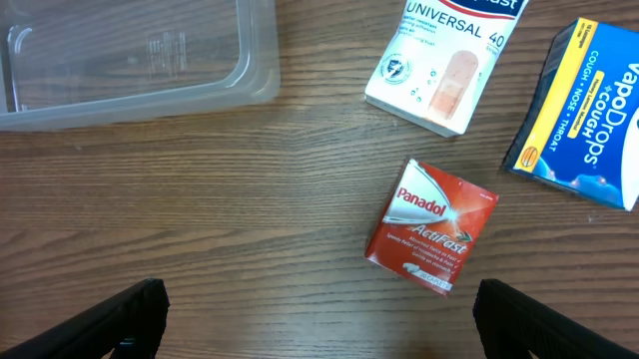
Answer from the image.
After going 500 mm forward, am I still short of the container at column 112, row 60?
no
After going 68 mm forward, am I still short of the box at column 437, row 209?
yes
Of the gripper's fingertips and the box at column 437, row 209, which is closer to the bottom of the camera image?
The gripper's fingertips are nearer the bottom of the camera image than the box at column 437, row 209.
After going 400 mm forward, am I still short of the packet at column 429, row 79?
no
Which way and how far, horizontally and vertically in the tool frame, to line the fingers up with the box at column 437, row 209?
The alignment correction needed for the box at column 437, row 209 in the gripper's own frame is 0.090 m to the right and 0.051 m down.
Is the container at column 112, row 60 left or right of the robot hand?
Left, I think.
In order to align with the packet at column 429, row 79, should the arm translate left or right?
Right, I think.
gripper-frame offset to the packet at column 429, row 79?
In the gripper's own frame, the offset from the fingertips to the packet at column 429, row 79 is 0.079 m to the right, 0.040 m up and 0.166 m forward.
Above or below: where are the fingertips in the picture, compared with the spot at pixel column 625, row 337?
The fingertips appear above the spot at pixel column 625, row 337 in the picture.
